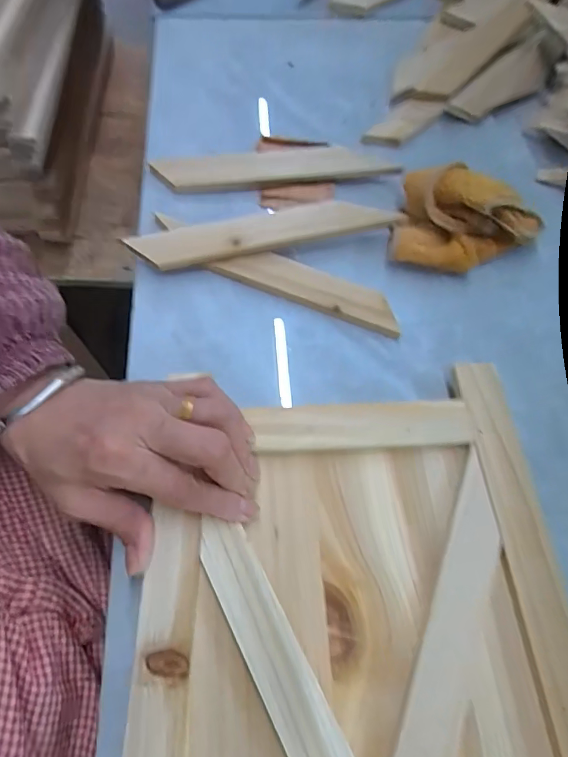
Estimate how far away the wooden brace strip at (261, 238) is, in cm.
33.8
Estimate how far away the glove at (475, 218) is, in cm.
33.9
